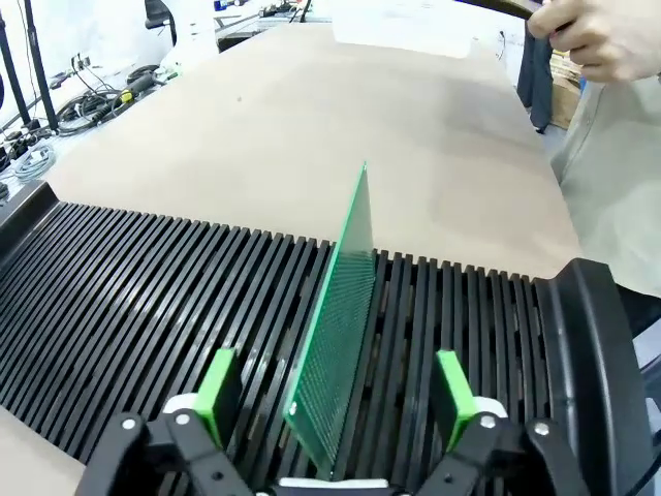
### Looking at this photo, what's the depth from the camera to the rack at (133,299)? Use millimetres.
203

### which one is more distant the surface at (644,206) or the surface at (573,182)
surface at (573,182)

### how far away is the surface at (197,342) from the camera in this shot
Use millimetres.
186

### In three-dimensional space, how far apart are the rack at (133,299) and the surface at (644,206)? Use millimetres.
489

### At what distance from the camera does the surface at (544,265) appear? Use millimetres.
256

